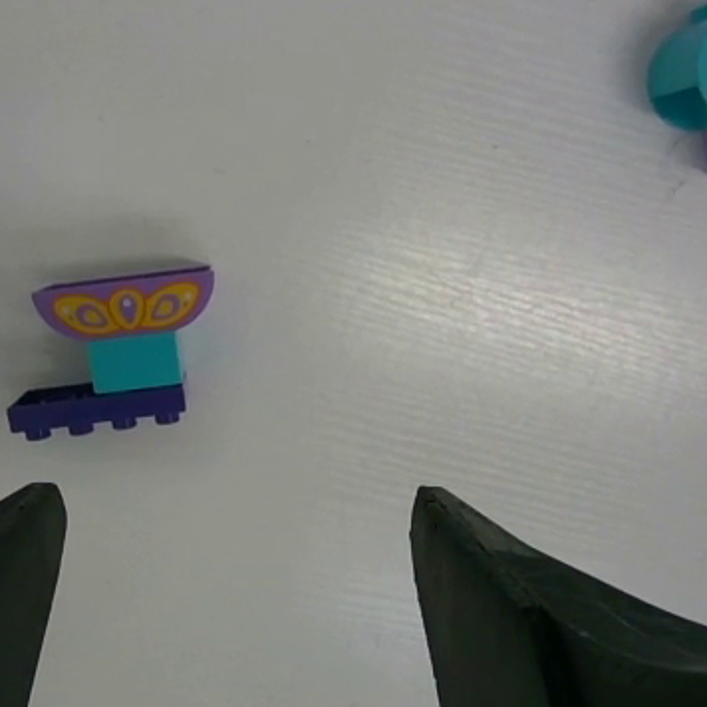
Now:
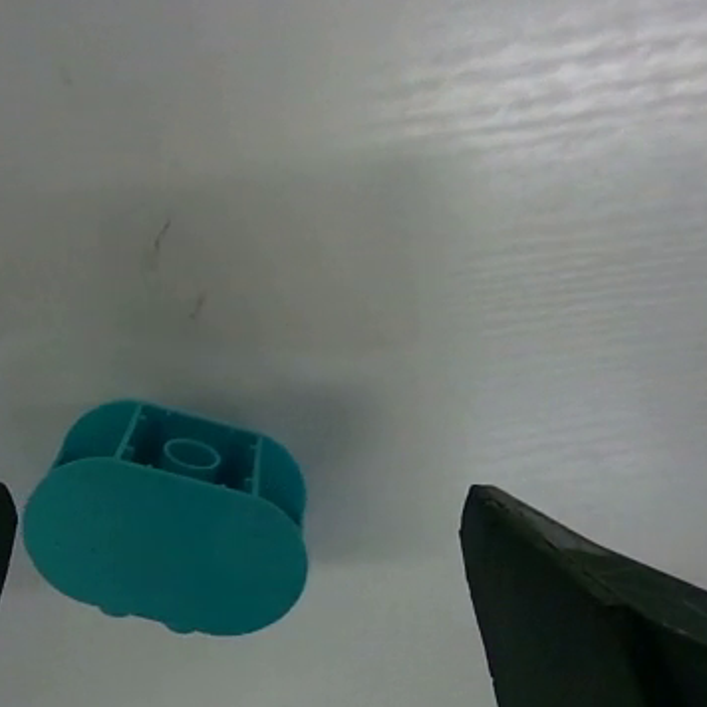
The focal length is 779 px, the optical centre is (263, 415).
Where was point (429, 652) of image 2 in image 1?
[702, 461]
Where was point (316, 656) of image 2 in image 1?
[636, 443]
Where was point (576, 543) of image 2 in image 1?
on the gripper
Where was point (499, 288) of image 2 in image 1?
out of view
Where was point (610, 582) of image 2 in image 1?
on the gripper
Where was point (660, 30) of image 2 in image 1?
out of view
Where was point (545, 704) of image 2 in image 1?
on the gripper
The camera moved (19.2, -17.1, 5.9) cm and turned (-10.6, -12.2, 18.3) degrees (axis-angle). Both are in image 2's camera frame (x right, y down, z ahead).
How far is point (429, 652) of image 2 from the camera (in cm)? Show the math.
Match in image 1: (702, 461)
Lens distortion: small
Corrected for the turn = (702, 461) rotated by (10.6, 12.2, -18.3) degrees = (933, 116)
Shift in y = 116 − 652 = -536 px
Pixels from centre = 116 − 415 = -299 px
Depth = (focal length × move down − pixels from centre × move ahead) / shift = (779 × (-17.1) − (-299) × 5.9) / (-536) = (-13320.9 − (-1764.1)) / (-536) = -11556.8 / (-536) = 21.6 cm
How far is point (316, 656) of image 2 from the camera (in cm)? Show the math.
Match in image 1: (636, 443)
Lens distortion: small
Corrected for the turn = (636, 443) rotated by (10.6, 12.2, -18.3) degrees = (841, 124)
Shift in y = 124 − 656 = -532 px
Pixels from centre = 124 − 415 = -291 px
Depth = (focal length × move down − pixels from centre × move ahead) / shift = (779 × (-17.1) − (-291) × 5.9) / (-532) = (-13320.9 − (-1716.9)) / (-532) = -11604 / (-532) = 21.8 cm
